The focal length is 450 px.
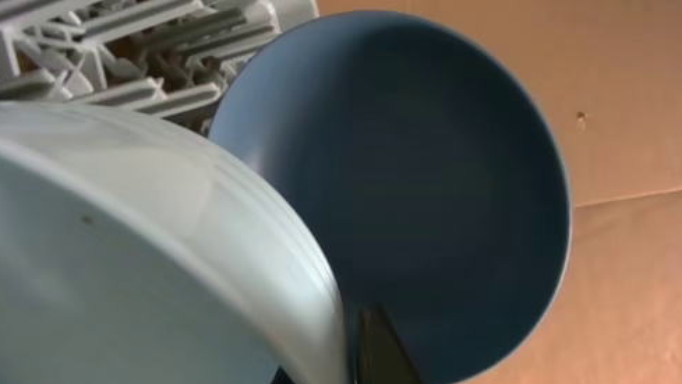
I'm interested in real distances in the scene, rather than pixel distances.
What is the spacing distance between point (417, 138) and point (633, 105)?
1.506 feet

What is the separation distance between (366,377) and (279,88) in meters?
0.217

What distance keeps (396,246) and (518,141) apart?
0.100 m

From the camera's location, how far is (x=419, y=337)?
0.260m

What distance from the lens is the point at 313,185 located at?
29.2cm

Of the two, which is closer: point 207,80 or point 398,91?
point 398,91

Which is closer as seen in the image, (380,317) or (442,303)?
(380,317)

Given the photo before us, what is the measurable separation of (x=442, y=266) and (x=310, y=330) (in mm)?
200

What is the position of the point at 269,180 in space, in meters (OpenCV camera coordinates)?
(-0.045, -0.007, 0.288)

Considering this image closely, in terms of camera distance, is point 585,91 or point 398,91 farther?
point 585,91

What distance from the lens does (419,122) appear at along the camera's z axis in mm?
257

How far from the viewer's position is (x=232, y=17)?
315mm

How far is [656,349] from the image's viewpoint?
1.911 feet

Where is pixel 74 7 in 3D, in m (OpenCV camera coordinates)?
(-0.128, -0.088, 0.213)

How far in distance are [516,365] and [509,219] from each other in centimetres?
49.2

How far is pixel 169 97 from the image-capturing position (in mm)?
260

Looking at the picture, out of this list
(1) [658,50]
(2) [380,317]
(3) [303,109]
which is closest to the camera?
(2) [380,317]

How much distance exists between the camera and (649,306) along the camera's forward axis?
580 millimetres

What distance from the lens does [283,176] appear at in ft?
0.952

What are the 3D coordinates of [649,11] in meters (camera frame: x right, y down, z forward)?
(0.393, -0.229, 0.555)

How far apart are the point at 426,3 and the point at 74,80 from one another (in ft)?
1.699

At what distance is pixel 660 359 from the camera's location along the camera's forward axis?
58.2cm

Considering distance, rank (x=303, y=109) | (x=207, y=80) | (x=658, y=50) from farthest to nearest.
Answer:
(x=658, y=50) → (x=207, y=80) → (x=303, y=109)
